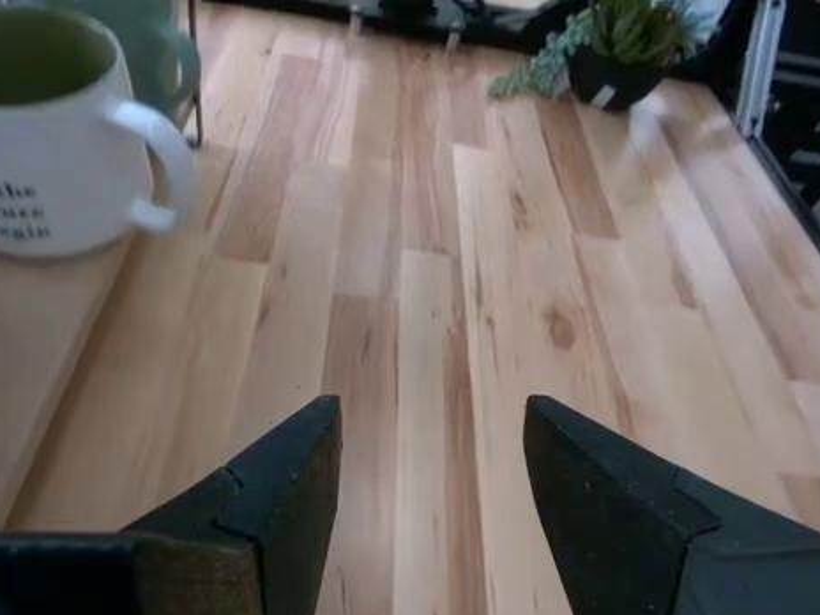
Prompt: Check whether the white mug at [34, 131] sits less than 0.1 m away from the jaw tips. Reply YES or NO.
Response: NO

